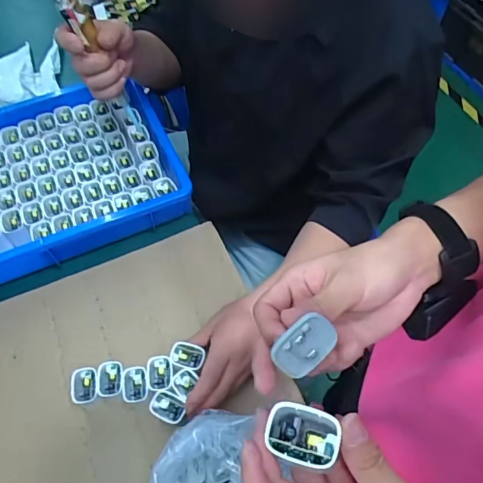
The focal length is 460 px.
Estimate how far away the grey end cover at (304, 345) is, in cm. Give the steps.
Endpoints: (278, 369), (330, 322)
True span ≈ 4.2 cm
Apparent span = √((330 - 278)² + (369 - 322)²) = 70 px
Distance from the camera = focal length × true span / apparent span = 460 × 4.2 / 70 = 27.6 cm
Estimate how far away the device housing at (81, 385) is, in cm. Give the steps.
Endpoints: (83, 367), (83, 404)
True span ≈ 4.4 cm
Apparent span = 404 - 367 = 37 px
Distance from the camera = focal length × true span / apparent span = 460 × 4.4 / 37 = 54.7 cm
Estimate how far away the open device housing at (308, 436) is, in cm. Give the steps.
Endpoints: (265, 426), (340, 446)
True span ≈ 4.5 cm
Apparent span = √((340 - 265)² + (446 - 426)²) = 78 px
Distance from the camera = focal length × true span / apparent span = 460 × 4.5 / 78 = 26.5 cm
